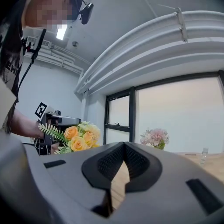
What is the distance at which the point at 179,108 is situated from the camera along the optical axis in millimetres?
645

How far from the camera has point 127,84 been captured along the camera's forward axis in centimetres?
117.3

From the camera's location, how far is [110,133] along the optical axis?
5.438 feet

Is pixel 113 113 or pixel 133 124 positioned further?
pixel 113 113

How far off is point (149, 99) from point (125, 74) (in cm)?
63.9

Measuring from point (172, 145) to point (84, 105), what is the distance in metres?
2.326

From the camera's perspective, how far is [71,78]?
196.9 cm

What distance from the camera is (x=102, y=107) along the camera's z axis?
1.836 meters

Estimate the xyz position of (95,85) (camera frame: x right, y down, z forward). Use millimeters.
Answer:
(-456, -698, 1724)

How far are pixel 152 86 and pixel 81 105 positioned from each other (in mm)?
2060

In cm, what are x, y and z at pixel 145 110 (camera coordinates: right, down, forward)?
(57.7, -2.6, 106.6)

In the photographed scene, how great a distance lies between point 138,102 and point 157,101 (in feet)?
1.215

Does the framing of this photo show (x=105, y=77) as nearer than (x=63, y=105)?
Yes

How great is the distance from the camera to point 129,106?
1.239 m

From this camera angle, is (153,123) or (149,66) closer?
(149,66)

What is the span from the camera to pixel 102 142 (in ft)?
5.860

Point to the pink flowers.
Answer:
[155, 136]

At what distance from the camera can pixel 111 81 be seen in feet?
4.606
